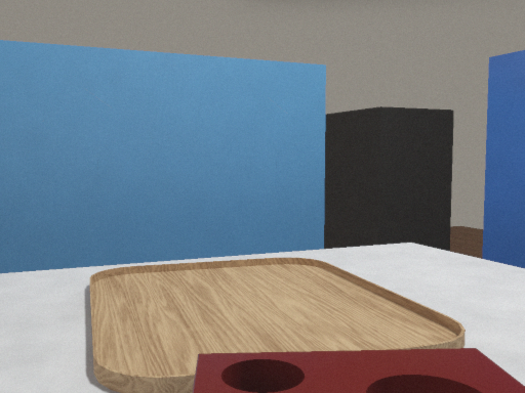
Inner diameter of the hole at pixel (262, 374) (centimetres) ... 2.9
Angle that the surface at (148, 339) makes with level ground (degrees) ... 0
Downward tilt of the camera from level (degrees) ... 4
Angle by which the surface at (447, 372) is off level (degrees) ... 0
